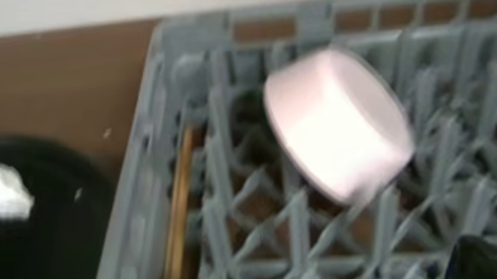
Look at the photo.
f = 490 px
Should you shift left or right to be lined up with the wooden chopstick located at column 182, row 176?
Left

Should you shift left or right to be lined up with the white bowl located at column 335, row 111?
Right

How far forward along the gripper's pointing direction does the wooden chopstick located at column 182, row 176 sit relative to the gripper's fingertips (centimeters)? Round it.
27 centimeters

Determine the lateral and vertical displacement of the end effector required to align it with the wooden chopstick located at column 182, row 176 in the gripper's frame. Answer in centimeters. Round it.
2 centimeters to the left / 18 centimeters down

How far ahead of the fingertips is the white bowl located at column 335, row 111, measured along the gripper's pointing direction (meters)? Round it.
0.21 meters

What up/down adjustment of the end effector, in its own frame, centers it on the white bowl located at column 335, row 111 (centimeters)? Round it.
8 centimeters down

